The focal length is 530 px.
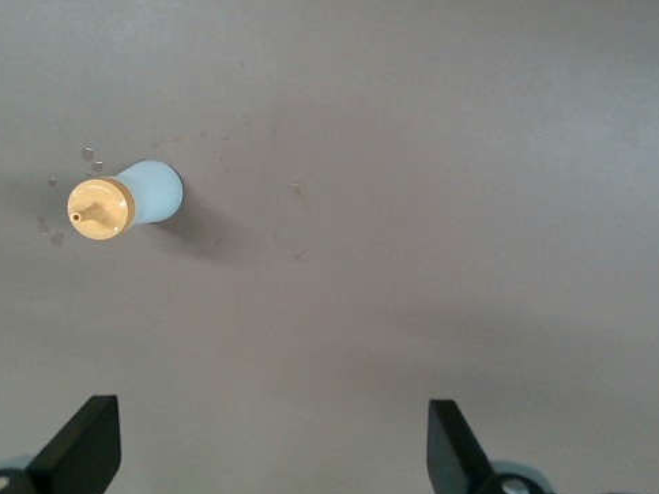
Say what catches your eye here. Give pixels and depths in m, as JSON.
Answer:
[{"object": "bottle", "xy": [125, 200], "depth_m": 0.444}]

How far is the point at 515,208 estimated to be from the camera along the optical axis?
2.014 ft

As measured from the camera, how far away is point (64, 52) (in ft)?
1.858

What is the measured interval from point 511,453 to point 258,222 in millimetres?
427

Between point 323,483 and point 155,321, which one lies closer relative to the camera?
point 155,321

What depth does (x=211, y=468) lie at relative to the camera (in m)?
0.674

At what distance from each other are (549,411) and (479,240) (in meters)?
0.236

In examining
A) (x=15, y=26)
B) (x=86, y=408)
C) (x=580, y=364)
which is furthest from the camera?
(x=580, y=364)

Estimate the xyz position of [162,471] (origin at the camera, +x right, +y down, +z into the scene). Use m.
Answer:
(-0.212, 0.285, 0.674)

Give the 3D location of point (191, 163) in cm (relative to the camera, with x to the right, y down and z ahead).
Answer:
(-15.9, -9.5, 59.6)

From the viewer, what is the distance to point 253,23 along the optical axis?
1.853ft

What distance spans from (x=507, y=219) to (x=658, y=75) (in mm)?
230

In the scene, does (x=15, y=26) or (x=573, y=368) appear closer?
(x=15, y=26)

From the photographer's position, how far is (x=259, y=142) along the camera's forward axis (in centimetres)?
59.2

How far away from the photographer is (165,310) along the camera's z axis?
631mm

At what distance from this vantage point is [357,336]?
641mm

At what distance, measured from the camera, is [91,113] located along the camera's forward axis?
0.581 meters

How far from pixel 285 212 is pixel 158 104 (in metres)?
0.189
